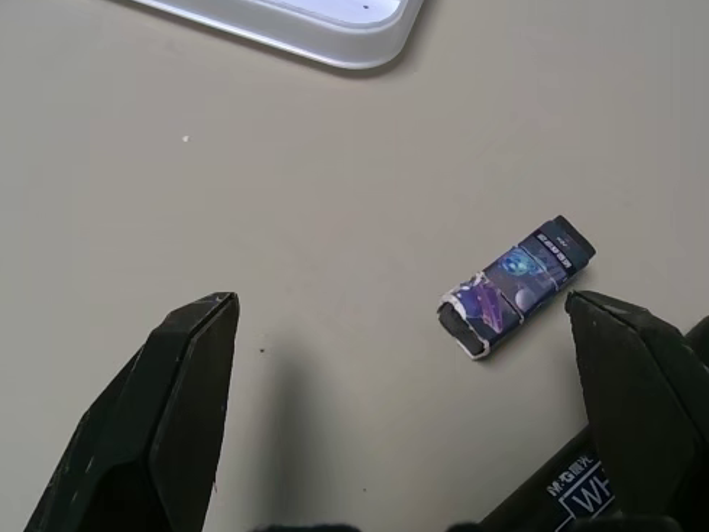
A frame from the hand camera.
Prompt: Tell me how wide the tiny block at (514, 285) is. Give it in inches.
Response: about 0.6 in

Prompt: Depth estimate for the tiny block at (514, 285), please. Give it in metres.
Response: about 0.147 m

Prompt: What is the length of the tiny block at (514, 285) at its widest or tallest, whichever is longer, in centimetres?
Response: about 4.5 cm

